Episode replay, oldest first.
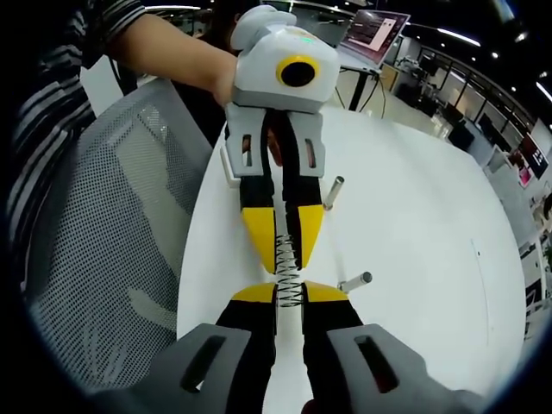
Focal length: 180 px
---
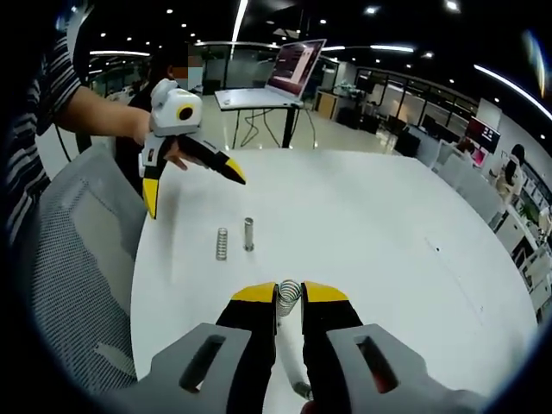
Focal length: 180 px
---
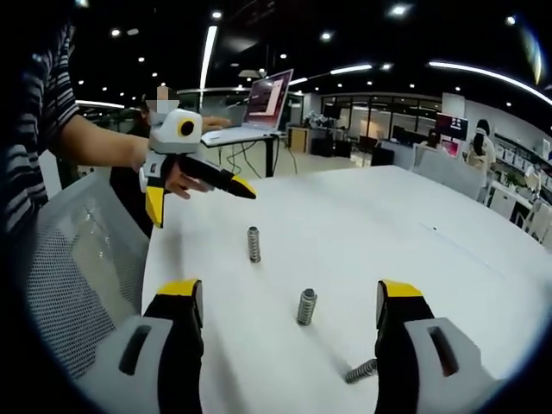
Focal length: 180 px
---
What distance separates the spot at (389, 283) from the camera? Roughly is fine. approximately 90 millimeters
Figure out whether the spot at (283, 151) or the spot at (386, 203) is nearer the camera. the spot at (386, 203)
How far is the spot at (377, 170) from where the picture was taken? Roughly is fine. approximately 835 millimeters
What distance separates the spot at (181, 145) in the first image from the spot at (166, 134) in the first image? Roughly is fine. approximately 34 millimeters
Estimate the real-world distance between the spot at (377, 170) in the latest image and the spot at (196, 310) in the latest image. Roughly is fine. approximately 952 millimeters
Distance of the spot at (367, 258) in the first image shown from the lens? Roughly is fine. approximately 217 millimeters
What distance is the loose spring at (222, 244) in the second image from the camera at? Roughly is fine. approximately 259 millimeters
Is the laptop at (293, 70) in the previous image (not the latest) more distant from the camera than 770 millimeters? no
